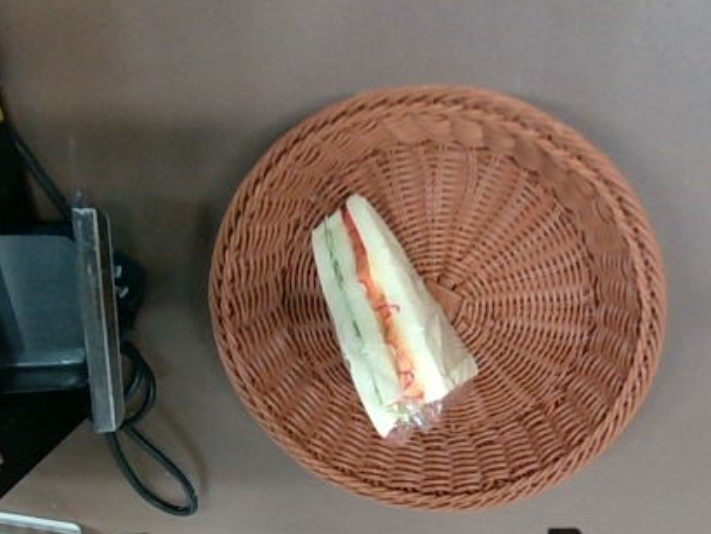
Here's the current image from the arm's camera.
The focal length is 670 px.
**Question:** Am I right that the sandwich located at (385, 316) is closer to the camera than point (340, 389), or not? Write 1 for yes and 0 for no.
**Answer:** 1

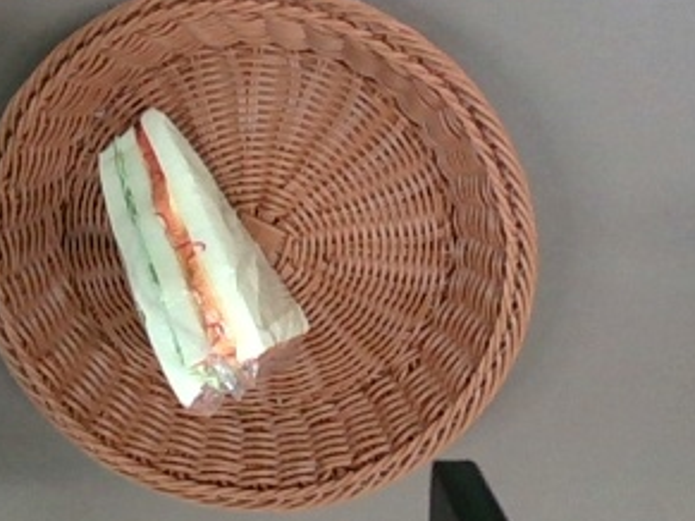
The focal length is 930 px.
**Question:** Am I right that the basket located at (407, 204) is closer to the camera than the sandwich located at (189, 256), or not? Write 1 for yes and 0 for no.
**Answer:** 0

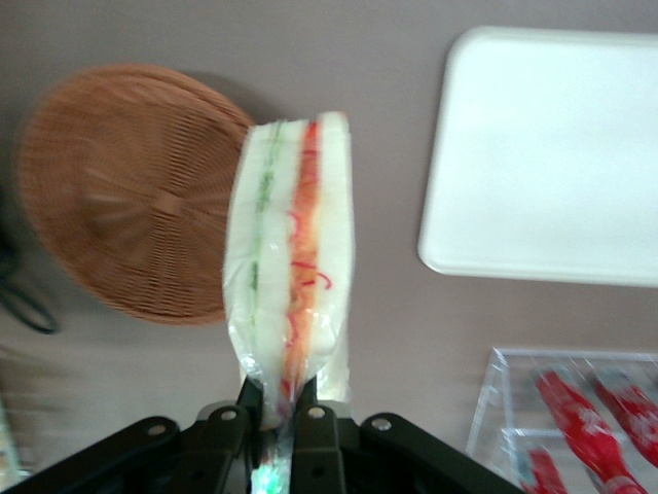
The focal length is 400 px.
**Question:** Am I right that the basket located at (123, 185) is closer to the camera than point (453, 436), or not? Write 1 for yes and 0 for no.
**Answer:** 1

